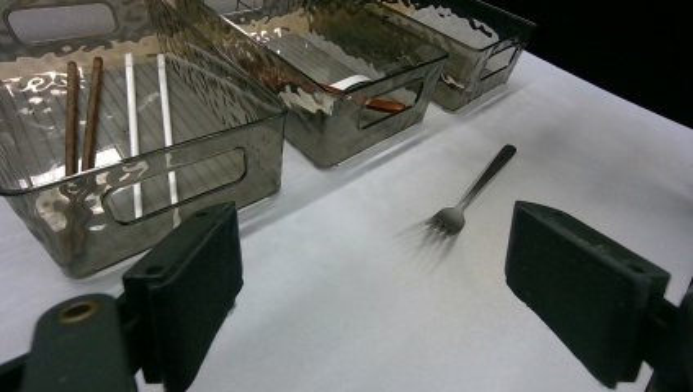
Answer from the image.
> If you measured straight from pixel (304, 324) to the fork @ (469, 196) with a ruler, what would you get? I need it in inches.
That's roughly 7.2 inches.
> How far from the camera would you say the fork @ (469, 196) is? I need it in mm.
About 314 millimetres.
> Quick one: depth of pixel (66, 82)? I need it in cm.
Pixel (66, 82) sits about 33.8 centimetres away.
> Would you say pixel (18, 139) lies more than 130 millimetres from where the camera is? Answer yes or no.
Yes
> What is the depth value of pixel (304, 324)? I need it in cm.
21.8 centimetres.
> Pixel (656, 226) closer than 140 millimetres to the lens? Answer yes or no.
No
